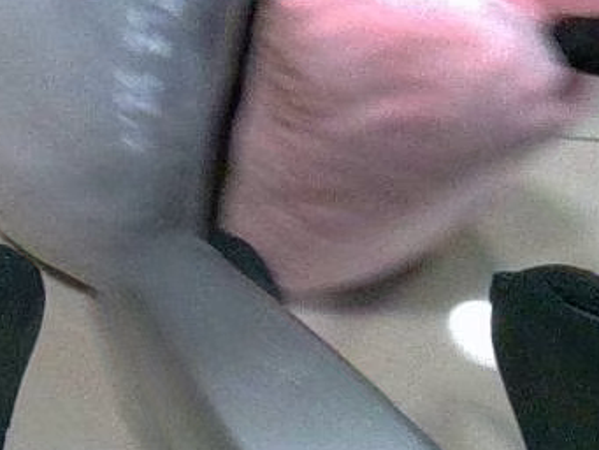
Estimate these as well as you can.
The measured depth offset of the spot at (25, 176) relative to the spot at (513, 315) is 16.6 inches.
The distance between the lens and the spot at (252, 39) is 17.8 inches.
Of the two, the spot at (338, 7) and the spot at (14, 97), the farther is the spot at (14, 97).
